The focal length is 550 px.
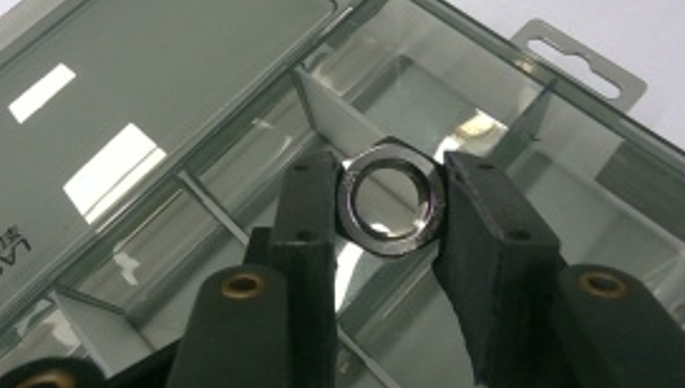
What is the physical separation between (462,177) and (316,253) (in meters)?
0.030

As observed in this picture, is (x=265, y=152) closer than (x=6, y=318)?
No

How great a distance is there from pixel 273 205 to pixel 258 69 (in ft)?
0.189

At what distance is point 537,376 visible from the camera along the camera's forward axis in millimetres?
67

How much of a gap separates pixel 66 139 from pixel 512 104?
0.171 m

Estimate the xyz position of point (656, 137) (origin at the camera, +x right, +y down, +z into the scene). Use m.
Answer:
(0.086, -0.016, 0.148)

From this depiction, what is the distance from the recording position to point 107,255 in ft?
0.530

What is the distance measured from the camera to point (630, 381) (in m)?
0.046

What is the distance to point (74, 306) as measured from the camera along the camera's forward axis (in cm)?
15.6

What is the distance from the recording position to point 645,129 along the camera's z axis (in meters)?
0.149

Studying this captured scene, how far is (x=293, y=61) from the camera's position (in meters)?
0.169

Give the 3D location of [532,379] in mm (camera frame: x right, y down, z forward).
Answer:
(23, 23, 68)

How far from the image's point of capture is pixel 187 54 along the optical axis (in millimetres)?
224

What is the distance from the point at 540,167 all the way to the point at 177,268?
5.17 inches

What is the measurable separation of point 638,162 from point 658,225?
2.9 centimetres

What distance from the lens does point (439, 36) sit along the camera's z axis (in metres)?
0.181

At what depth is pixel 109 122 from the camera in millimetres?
216

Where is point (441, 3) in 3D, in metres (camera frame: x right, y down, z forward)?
(0.032, -0.062, 0.173)

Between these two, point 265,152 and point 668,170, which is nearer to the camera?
point 668,170

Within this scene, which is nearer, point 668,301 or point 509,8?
point 668,301

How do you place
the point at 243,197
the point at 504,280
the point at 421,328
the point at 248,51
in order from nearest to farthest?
the point at 504,280 → the point at 421,328 → the point at 243,197 → the point at 248,51

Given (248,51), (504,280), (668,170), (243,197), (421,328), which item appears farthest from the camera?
(248,51)
